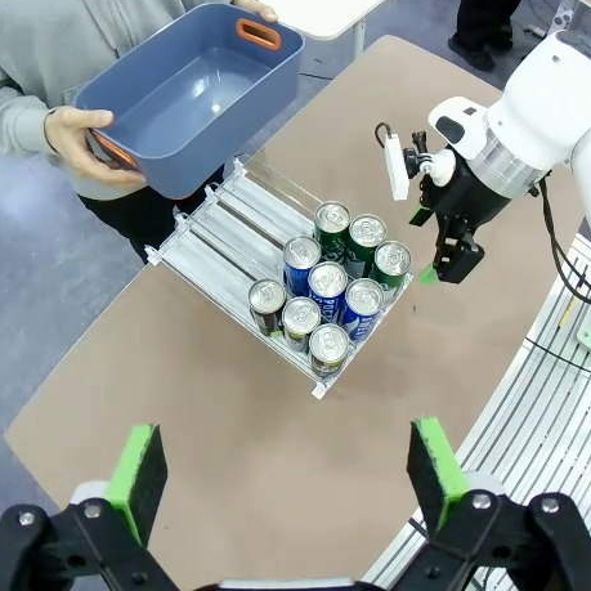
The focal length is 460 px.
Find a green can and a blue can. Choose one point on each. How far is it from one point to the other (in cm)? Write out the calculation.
Green can: at (332, 218), depth ≈ 64.2 cm
Blue can: at (365, 295), depth ≈ 59.8 cm
Offset in the image plane ≈ 11.3 cm
Depth offset = 64.2 − 59.8 = 4.4 cm
Straight-line distance = √(offset in the image plane² + depth offset²) = √(11.3² + 4.4²) = 12.1 cm
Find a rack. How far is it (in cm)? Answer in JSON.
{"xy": [224, 246], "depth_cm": 78.5}
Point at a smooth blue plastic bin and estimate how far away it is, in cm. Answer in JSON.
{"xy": [210, 79], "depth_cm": 67.2}
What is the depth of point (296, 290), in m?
0.683
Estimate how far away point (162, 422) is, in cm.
68.4
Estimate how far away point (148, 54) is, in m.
0.588
